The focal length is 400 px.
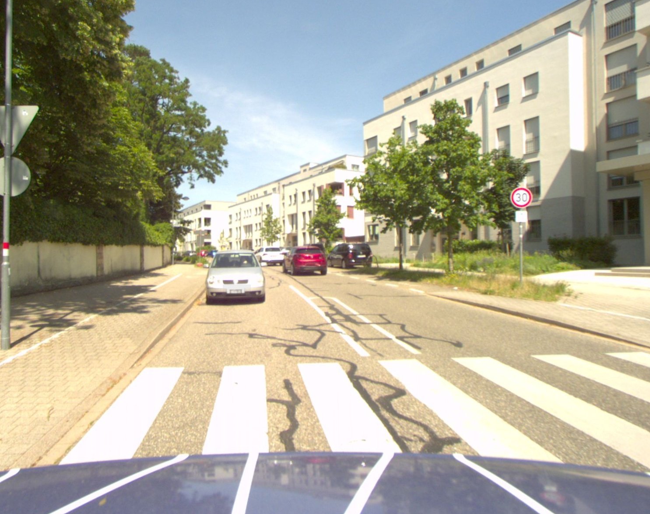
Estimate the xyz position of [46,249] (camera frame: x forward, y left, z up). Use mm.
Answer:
(10910, 8609, 212)

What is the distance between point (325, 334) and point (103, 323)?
4490 mm

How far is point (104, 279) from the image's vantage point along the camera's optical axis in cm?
1482

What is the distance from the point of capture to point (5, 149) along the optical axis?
5043 millimetres

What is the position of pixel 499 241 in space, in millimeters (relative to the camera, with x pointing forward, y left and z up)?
(26178, -10006, 972)

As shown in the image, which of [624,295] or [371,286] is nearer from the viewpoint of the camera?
[624,295]

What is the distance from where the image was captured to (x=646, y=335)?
24.8 ft

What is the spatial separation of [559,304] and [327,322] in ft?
19.0

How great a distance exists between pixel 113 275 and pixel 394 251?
88.5 feet

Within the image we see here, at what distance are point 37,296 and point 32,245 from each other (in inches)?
58.9

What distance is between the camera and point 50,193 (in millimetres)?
13975

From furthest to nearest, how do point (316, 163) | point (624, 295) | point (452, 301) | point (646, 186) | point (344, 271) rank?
point (316, 163) > point (344, 271) > point (646, 186) > point (624, 295) > point (452, 301)

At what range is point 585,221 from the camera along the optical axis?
27.6 metres

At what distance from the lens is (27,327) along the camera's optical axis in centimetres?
692

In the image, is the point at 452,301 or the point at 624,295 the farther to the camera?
the point at 624,295

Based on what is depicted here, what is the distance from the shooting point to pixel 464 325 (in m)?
8.43

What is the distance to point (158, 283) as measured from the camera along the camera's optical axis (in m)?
15.9

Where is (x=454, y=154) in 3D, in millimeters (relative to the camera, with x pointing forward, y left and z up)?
(15628, -4484, 3736)

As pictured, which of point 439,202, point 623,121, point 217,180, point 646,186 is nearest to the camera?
point 439,202

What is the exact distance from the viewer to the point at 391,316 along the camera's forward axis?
9477 millimetres

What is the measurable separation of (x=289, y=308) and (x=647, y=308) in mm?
7887

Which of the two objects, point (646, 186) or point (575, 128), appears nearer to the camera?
point (646, 186)

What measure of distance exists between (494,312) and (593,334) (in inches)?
84.5
